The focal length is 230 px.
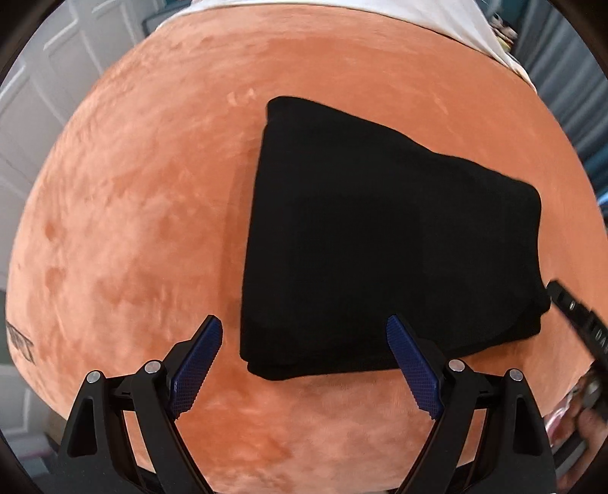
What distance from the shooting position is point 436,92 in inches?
11.60

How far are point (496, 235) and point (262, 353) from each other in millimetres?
224

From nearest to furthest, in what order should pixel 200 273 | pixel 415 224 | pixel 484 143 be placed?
1. pixel 415 224
2. pixel 200 273
3. pixel 484 143

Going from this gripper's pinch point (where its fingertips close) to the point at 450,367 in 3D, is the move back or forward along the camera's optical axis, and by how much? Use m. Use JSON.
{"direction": "back", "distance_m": 0.066}

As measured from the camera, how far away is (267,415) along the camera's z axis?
6.13 inches

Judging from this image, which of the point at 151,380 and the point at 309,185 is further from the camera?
the point at 309,185

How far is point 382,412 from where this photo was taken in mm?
159

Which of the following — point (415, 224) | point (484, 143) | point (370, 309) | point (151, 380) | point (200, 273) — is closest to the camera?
point (151, 380)

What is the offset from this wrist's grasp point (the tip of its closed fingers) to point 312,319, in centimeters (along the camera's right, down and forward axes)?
(0.5, 0.4, 1.1)

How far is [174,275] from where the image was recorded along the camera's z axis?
7.38 inches

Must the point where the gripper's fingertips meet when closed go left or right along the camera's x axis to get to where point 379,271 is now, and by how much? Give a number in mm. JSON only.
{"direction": "right", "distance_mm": 51}

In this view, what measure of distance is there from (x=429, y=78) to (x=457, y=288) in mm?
419

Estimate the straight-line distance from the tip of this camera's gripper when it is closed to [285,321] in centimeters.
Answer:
1.6

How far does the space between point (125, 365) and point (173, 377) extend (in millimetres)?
162

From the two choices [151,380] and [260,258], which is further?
[260,258]

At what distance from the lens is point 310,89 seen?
269 millimetres

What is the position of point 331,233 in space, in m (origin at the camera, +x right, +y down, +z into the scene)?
(0.017, -0.015, 0.157)

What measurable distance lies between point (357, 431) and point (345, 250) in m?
0.151

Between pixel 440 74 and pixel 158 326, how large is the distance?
0.629 meters

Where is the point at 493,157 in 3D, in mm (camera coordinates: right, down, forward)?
(294, -153, 256)

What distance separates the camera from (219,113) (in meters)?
0.250

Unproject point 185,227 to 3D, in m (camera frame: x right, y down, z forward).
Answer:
(-0.114, -0.026, 0.202)

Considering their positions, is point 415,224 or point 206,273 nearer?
point 415,224

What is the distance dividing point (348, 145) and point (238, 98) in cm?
19.0

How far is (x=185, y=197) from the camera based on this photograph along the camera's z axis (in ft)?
0.697

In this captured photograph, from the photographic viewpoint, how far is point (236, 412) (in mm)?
155

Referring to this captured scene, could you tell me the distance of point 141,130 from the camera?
0.243 meters
